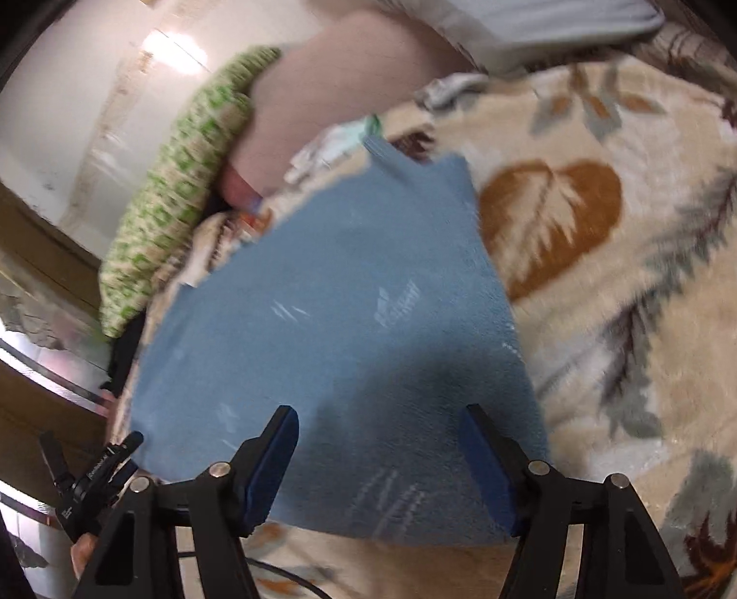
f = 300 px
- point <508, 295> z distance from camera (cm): 15.7
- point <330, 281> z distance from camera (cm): 20.9
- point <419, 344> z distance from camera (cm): 14.6
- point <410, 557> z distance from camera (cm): 10.3
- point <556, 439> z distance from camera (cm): 9.9
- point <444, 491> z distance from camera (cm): 10.3
